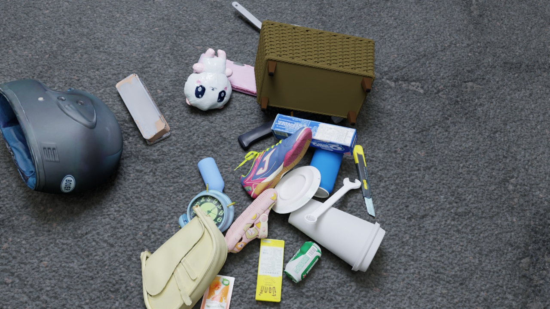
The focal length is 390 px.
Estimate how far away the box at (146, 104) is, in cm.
113.5
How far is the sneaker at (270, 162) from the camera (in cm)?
102.7
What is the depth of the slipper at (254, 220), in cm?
99.6
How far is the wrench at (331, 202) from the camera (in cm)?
100.4
